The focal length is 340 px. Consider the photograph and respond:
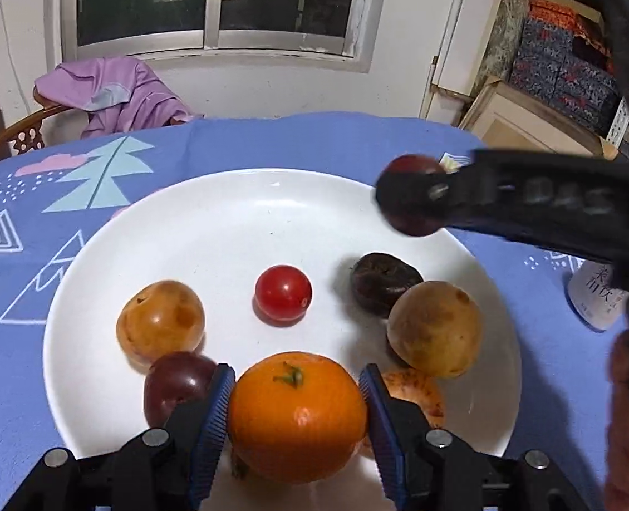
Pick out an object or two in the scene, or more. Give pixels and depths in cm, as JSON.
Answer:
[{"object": "white plate", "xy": [476, 414], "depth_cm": 14.4}]

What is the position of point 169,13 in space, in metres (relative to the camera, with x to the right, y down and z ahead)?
(-0.503, -0.903, 0.937)

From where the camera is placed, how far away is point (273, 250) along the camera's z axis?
0.236 metres

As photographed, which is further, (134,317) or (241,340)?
(241,340)

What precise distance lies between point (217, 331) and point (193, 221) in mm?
87

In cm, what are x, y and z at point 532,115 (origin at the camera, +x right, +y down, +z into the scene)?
(82.8, -55.1, 103.5)

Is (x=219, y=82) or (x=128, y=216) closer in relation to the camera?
(x=128, y=216)

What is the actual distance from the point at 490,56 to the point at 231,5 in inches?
42.57

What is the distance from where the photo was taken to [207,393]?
95 millimetres

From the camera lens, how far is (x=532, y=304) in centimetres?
25.0

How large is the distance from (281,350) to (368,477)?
3.20 inches

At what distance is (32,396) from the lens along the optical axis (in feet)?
0.418

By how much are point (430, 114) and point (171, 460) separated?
1.574 meters

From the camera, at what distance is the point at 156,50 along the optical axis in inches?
39.44

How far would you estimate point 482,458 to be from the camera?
69 mm

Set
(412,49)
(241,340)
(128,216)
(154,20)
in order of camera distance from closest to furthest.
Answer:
(241,340) < (128,216) < (154,20) < (412,49)

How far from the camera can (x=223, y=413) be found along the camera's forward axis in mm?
96

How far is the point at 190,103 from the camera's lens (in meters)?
1.081
